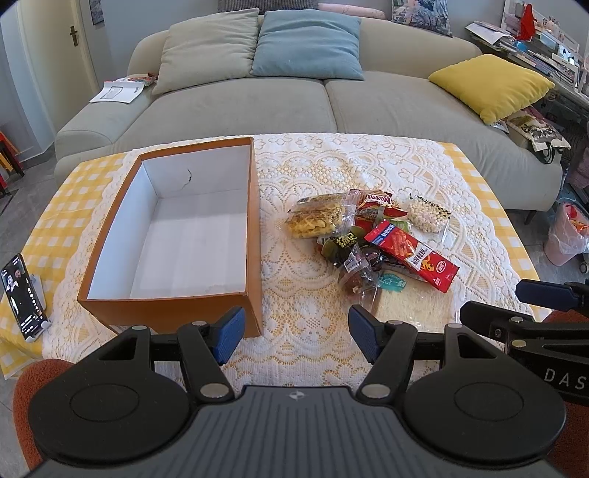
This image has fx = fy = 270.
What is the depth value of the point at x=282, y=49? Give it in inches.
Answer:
34.0 inches
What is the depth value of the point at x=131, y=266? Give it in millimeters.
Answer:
380 millimeters
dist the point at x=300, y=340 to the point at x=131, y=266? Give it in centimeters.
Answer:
28.5 centimeters
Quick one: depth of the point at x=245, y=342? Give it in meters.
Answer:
0.333 meters
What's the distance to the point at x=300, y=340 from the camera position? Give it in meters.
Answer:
0.335 meters
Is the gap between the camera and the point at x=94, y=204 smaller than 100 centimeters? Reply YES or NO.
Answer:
YES
